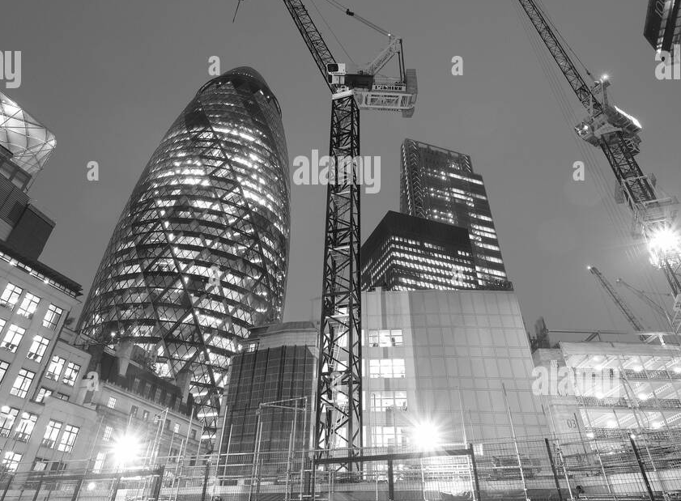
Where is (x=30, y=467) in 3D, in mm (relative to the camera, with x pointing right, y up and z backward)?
(-31506, -21744, -50861)

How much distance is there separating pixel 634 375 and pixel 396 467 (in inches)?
1122

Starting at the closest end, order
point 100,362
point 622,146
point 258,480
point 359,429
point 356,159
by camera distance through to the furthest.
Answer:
1. point 258,480
2. point 359,429
3. point 356,159
4. point 622,146
5. point 100,362

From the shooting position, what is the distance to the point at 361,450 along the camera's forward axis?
97.3ft

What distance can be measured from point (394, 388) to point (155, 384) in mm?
50202

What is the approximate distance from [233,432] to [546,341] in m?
44.7

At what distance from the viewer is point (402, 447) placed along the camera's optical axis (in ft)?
130

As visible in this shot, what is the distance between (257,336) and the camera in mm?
75450

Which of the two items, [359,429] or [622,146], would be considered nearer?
[359,429]

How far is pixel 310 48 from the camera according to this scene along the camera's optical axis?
4885 cm

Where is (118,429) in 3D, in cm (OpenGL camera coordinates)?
(-2912, -2311, -6534)

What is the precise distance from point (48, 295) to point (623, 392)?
63.2 m

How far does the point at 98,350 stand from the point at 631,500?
6860cm

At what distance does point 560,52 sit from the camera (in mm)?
59813

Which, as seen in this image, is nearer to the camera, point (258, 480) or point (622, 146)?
point (258, 480)

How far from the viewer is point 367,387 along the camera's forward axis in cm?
4374

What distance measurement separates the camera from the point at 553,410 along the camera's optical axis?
4324cm

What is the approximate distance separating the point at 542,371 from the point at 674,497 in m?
28.3

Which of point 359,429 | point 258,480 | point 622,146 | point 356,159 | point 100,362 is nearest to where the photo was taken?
point 258,480

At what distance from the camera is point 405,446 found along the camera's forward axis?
39899mm

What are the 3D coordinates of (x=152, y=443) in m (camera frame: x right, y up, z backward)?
(-26.41, -26.66, -70.16)

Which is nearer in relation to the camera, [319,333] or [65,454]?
[319,333]

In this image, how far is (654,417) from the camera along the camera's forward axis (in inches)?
1835
